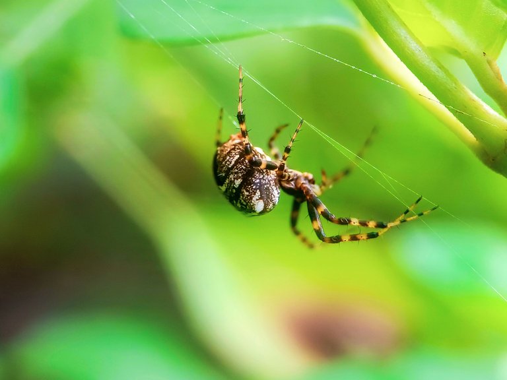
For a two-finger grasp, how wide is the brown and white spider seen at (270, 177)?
about 9 mm
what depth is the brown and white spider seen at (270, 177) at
about 68 mm
